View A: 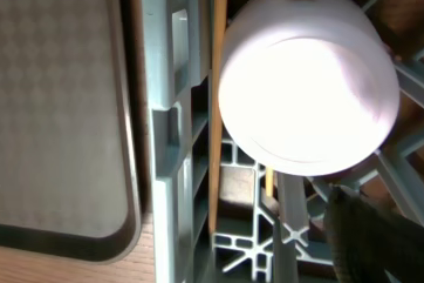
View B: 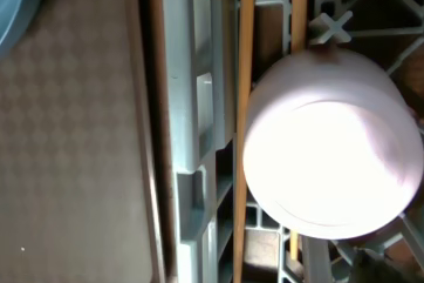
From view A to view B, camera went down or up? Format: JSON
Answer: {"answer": "up"}
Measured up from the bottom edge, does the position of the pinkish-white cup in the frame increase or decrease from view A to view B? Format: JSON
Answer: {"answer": "decrease"}
